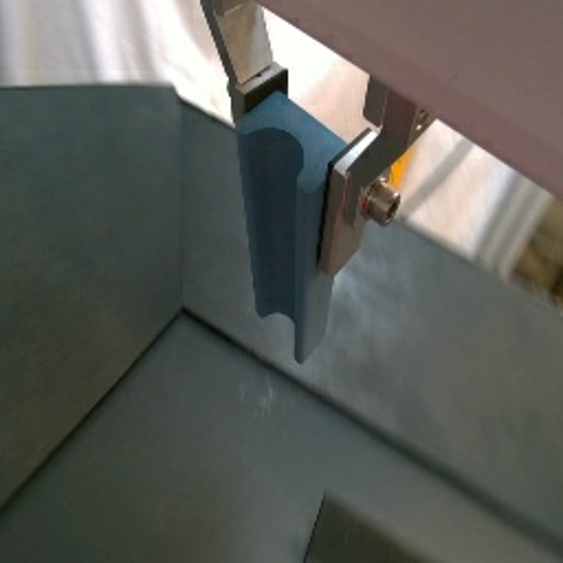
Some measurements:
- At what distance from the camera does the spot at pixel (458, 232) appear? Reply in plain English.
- Seen from the camera, the spot at pixel (458, 232) lies at a depth of 52.7 centimeters.
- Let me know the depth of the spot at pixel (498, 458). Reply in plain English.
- In camera coordinates, the spot at pixel (498, 458) has a depth of 39.2 centimeters.
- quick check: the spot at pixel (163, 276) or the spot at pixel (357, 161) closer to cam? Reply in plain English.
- Of the spot at pixel (163, 276) and the spot at pixel (357, 161), the camera is closer to the spot at pixel (357, 161).
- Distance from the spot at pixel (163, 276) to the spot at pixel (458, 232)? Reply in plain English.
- As the crow flies, the spot at pixel (458, 232) to the spot at pixel (163, 276) is 43.4 centimeters.
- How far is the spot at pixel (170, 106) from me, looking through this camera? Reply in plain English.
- Looking through the camera, the spot at pixel (170, 106) is about 47.0 centimeters away.
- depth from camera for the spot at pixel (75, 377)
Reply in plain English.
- Relative to the camera, the spot at pixel (75, 377) sits at a depth of 29.0 centimeters.
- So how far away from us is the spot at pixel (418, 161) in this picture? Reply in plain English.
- The camera sees the spot at pixel (418, 161) at a depth of 52.3 centimeters.
